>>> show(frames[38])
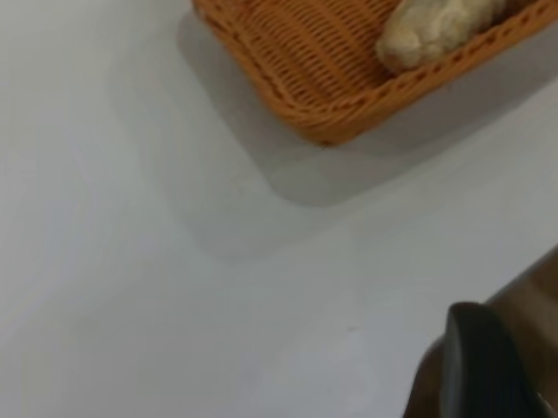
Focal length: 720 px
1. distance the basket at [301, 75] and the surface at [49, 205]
roughly 19.4 cm
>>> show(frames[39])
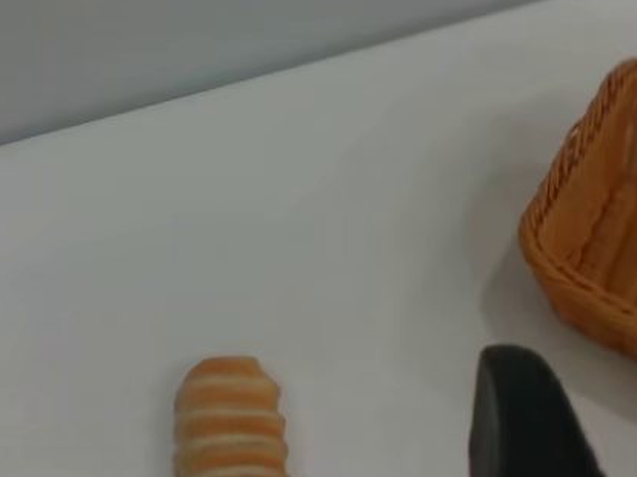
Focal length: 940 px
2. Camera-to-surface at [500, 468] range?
roughly 9.5 cm
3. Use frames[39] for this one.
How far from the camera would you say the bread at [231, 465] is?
roughly 51.6 cm
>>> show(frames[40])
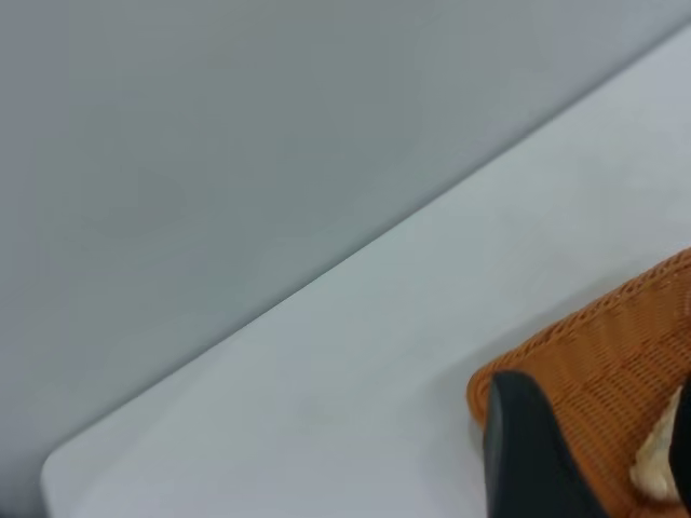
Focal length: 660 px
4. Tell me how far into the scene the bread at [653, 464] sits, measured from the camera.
roughly 57.9 cm
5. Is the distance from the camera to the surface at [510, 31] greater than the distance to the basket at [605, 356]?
yes
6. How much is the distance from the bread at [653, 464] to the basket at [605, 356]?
roughly 11.9 cm
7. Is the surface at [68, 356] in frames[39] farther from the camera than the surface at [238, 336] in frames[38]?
yes
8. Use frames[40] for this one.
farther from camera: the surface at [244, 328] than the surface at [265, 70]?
yes
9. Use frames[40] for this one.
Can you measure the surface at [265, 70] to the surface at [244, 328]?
roughly 34.8 cm
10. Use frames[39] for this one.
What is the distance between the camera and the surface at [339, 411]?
roughly 58.4 cm
